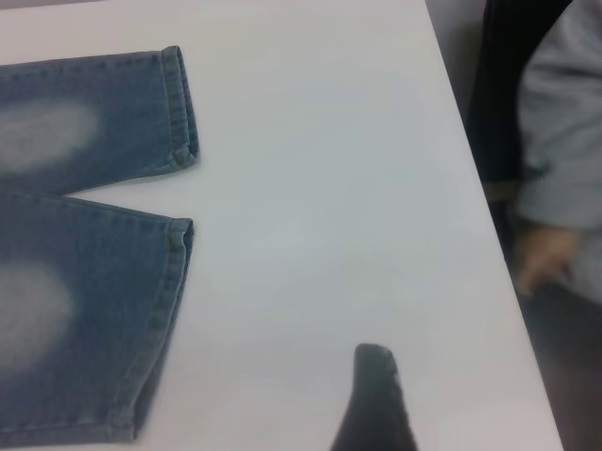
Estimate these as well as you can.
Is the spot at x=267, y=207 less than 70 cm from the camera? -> yes
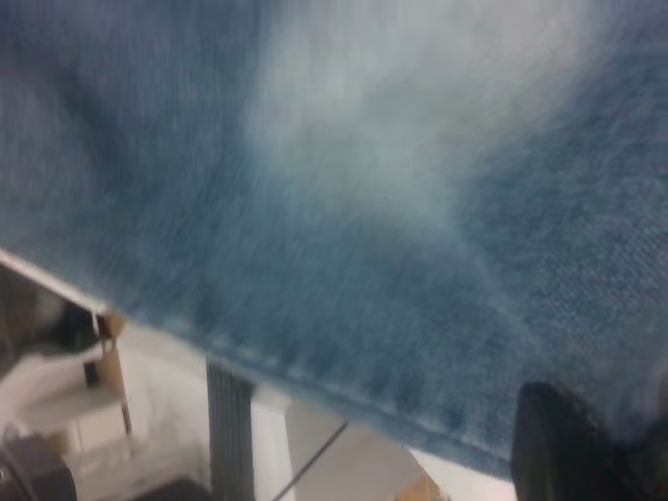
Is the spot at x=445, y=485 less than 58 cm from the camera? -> yes
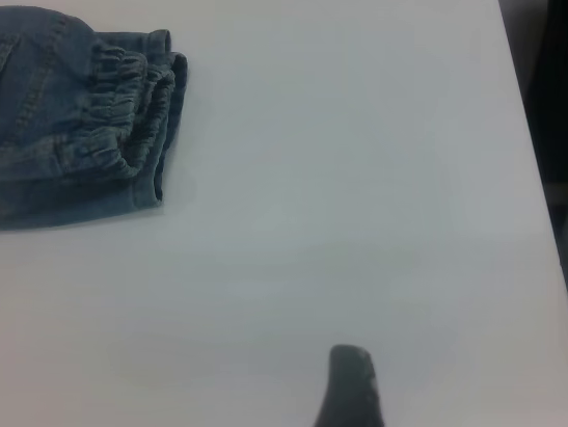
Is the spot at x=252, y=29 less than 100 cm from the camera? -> yes
